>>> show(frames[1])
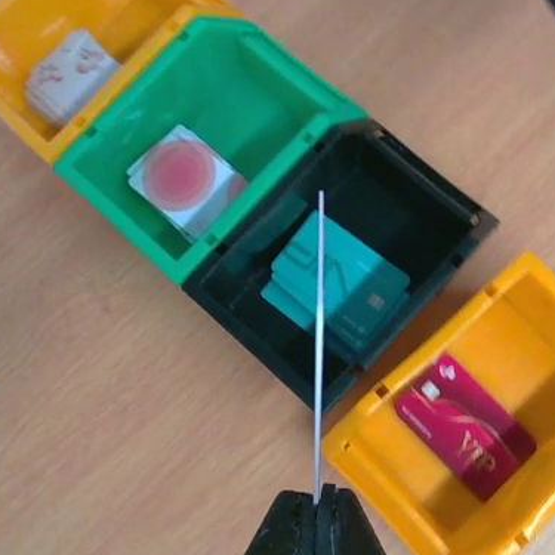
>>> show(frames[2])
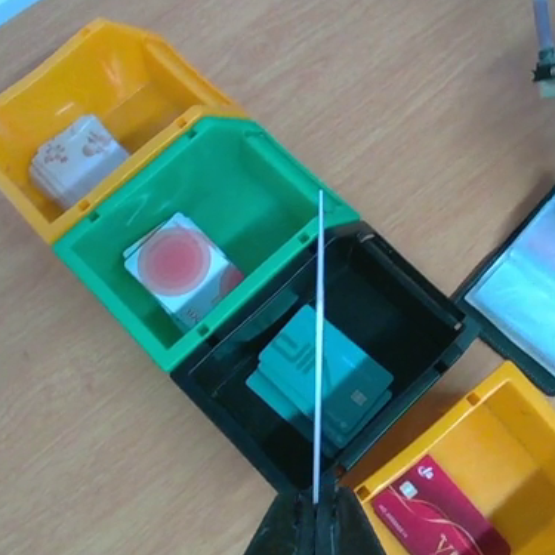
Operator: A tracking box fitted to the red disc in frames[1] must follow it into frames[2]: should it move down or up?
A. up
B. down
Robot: B. down
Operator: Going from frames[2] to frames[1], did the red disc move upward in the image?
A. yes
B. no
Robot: A. yes
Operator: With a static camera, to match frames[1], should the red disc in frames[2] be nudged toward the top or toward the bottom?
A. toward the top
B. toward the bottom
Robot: A. toward the top
